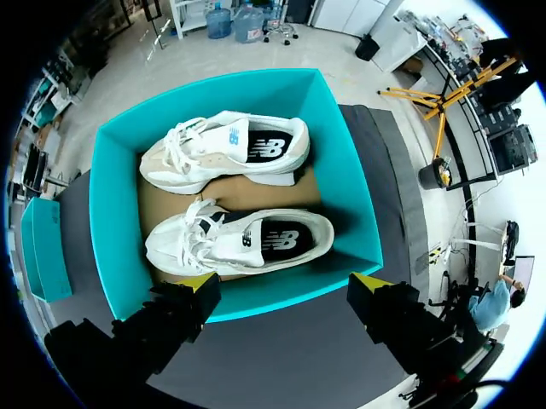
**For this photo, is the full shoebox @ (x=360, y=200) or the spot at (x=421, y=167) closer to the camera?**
The full shoebox @ (x=360, y=200)

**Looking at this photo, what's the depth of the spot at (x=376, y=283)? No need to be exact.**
9 cm

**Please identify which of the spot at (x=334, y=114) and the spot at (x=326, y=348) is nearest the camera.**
The spot at (x=334, y=114)

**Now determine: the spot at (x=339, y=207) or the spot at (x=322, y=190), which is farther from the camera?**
The spot at (x=322, y=190)

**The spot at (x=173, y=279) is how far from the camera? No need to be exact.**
26 cm

